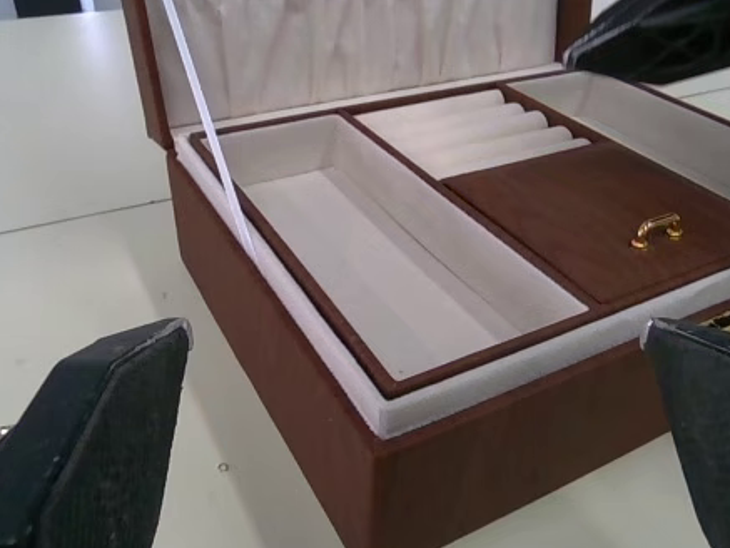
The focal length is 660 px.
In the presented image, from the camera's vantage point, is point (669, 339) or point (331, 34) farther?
point (331, 34)

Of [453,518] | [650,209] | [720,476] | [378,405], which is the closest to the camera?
[720,476]

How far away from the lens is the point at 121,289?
27.1 centimetres

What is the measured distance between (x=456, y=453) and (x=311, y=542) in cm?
5.3

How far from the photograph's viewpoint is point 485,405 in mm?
152

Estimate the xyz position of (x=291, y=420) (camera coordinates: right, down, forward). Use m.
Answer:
(-0.021, 0.041, 0.188)

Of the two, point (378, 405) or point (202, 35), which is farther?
point (202, 35)

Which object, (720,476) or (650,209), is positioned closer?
(720,476)

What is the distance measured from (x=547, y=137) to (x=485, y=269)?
90 millimetres

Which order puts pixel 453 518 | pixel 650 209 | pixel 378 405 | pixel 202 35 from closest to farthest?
1. pixel 378 405
2. pixel 453 518
3. pixel 650 209
4. pixel 202 35

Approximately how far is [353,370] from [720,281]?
11.0cm

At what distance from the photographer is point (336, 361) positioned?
14.9cm

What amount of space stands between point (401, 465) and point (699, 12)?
15.1 centimetres

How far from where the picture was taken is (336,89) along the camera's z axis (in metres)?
0.307

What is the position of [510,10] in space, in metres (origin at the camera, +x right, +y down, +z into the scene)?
(0.074, -0.135, 0.338)

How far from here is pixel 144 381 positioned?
82 mm

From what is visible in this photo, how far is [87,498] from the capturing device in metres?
0.065

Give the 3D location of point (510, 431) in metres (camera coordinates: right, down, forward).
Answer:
(0.035, 0.038, 0.160)

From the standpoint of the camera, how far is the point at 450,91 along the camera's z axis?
0.303 m

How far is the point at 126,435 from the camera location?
7.6 centimetres

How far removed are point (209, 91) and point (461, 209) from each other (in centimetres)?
13.2

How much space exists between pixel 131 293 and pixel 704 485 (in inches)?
9.09

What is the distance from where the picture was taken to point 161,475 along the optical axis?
88 mm
